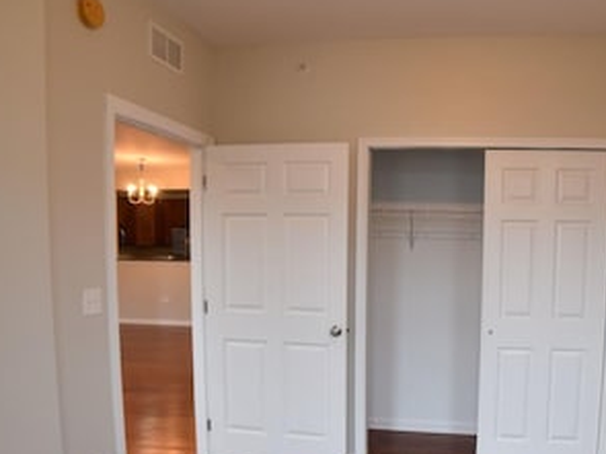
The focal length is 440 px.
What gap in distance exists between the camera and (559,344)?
237 cm

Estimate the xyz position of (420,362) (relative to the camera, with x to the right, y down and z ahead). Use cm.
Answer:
(93, 106, 317)

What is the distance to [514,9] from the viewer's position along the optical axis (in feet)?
7.52

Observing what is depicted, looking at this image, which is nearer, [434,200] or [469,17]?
[469,17]

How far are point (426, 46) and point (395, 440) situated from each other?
2669mm

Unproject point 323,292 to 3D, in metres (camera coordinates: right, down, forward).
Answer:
(0.16, 0.42, 2.67)

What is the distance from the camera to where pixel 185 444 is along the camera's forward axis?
3208 mm

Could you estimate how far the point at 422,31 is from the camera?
105 inches

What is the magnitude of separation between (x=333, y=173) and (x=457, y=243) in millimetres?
1148

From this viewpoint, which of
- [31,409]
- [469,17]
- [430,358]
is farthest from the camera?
[430,358]

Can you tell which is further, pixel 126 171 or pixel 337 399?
pixel 126 171

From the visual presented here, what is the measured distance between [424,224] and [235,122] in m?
1.45

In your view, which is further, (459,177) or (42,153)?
(459,177)

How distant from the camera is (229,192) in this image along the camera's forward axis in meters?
2.91

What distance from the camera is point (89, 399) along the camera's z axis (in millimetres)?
2034

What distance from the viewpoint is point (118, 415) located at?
7.19 ft

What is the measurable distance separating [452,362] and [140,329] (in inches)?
239

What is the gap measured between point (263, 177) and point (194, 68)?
0.72 meters

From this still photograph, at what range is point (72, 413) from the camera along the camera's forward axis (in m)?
1.95

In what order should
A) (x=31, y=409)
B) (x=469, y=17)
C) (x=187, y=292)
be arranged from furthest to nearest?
1. (x=187, y=292)
2. (x=469, y=17)
3. (x=31, y=409)

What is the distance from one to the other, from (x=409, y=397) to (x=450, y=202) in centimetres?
154

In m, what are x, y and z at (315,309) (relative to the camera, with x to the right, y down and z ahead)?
(0.11, 0.52, 2.68)

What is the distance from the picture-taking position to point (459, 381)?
3.06 m
